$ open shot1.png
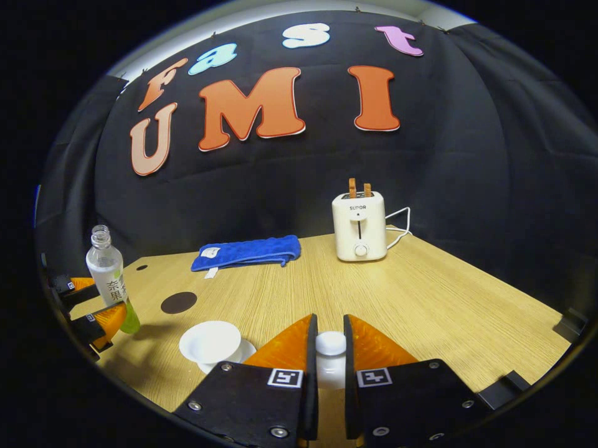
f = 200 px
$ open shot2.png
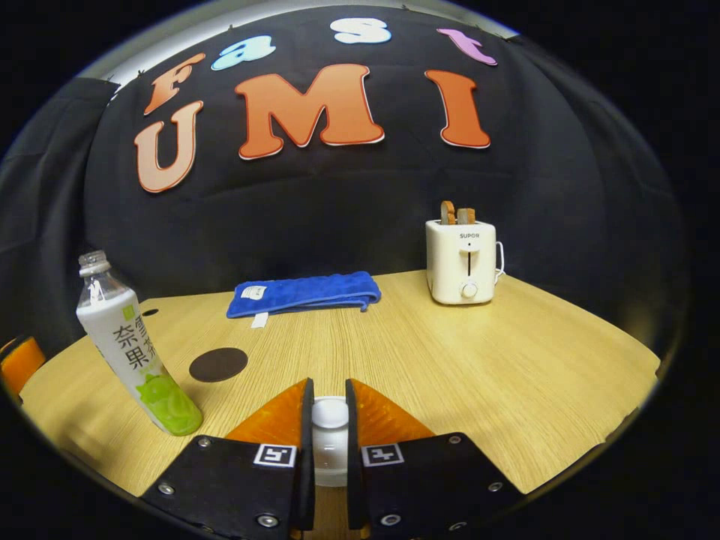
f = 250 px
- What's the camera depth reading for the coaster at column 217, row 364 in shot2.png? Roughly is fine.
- approx. 29 centimeters
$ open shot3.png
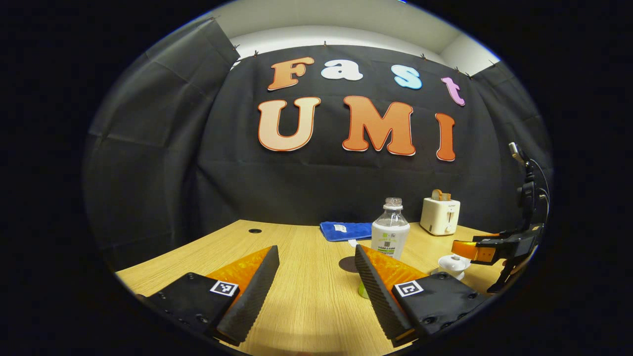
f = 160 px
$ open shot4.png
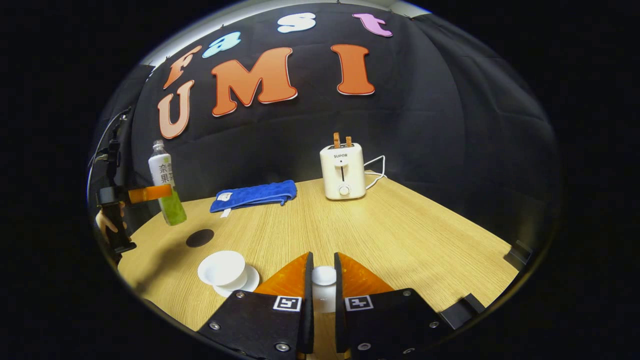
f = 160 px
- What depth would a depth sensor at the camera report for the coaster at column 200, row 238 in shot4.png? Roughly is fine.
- approx. 33 centimeters
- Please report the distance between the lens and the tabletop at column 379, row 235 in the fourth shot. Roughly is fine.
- approx. 28 centimeters
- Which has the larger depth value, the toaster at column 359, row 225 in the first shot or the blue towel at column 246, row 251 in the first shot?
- the blue towel
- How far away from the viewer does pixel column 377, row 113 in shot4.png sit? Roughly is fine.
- approx. 61 centimeters
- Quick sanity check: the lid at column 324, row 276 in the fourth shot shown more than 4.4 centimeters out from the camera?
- yes
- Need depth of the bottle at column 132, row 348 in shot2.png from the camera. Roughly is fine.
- approx. 10 centimeters
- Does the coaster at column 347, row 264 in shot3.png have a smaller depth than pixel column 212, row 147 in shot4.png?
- yes
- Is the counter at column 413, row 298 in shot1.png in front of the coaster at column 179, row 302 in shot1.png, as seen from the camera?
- yes
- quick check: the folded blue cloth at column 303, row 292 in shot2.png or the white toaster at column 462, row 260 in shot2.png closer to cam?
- the white toaster
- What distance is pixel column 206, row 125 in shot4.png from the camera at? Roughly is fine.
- approx. 53 centimeters
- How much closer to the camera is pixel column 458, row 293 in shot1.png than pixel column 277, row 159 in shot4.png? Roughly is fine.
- 42 centimeters
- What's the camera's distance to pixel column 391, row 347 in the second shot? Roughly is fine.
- approx. 33 centimeters
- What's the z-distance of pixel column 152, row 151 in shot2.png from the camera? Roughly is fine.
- approx. 43 centimeters
